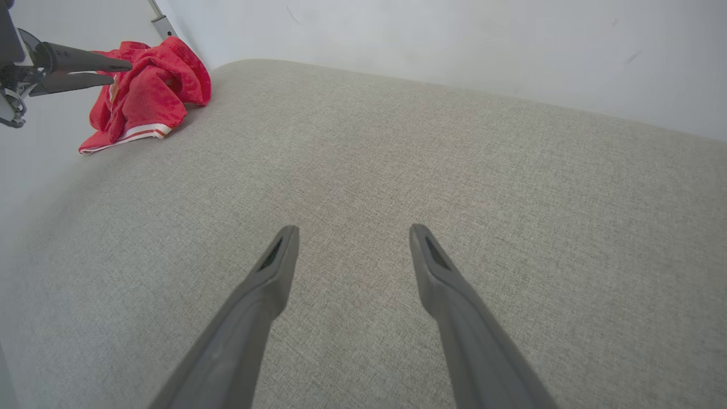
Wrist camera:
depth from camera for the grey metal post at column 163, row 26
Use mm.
759
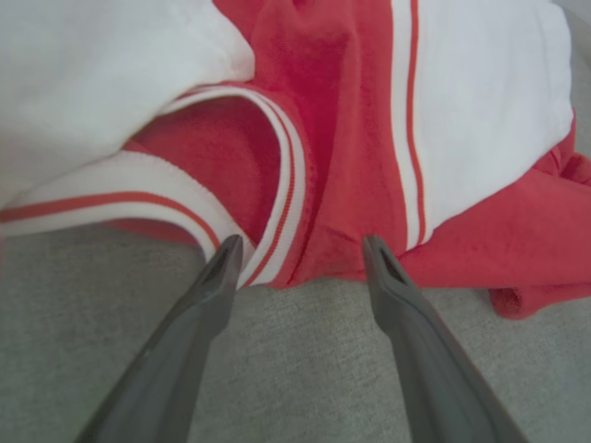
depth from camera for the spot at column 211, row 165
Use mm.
96
